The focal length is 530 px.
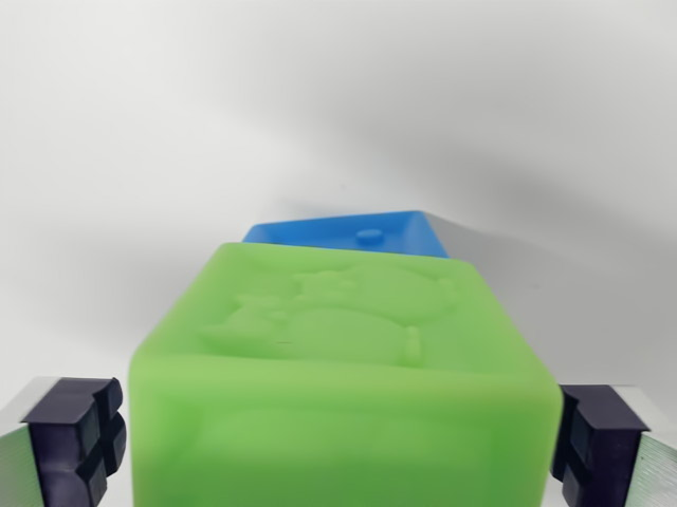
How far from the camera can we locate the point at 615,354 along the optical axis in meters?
0.180

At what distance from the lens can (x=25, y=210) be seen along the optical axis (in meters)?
0.165

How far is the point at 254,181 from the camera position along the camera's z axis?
0.534 ft

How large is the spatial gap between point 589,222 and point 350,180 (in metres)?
0.075

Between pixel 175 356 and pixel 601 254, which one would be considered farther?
pixel 601 254

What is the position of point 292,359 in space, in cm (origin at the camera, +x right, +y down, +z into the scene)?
(-0.7, 1.4, 7.1)

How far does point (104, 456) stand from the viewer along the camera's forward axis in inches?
3.97

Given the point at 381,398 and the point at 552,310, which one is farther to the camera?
the point at 552,310

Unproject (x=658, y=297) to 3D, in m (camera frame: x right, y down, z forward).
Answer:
(0.101, 0.014, 0.174)

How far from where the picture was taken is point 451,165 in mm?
162

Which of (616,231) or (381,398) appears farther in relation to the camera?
(616,231)

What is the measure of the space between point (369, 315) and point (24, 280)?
0.451 feet

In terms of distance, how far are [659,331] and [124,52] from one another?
187mm

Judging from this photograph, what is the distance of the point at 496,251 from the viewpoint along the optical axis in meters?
0.170

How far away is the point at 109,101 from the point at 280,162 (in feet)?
0.169

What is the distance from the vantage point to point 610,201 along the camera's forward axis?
0.165 m

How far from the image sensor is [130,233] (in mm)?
167

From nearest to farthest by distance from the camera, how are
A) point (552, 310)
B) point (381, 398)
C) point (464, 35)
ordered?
point (381, 398)
point (464, 35)
point (552, 310)

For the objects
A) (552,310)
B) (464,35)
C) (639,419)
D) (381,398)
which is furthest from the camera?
(552,310)

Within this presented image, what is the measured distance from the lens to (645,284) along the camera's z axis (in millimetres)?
173

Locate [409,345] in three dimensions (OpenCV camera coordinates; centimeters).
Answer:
(0.9, 1.3, 7.7)

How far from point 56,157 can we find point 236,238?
0.188 ft

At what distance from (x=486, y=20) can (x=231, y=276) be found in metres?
0.107
